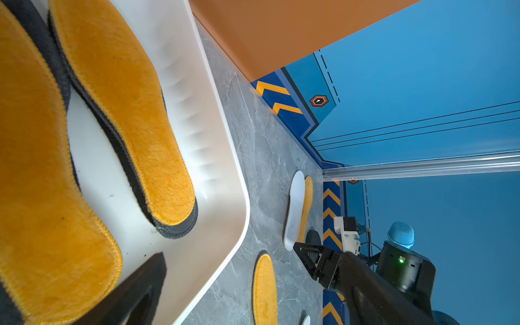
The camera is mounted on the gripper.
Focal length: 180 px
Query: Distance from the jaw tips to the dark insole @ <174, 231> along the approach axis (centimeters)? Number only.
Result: 9.1
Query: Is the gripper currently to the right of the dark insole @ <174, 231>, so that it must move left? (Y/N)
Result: Y
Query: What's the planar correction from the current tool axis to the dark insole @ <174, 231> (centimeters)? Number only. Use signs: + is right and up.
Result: -9.3, -7.7
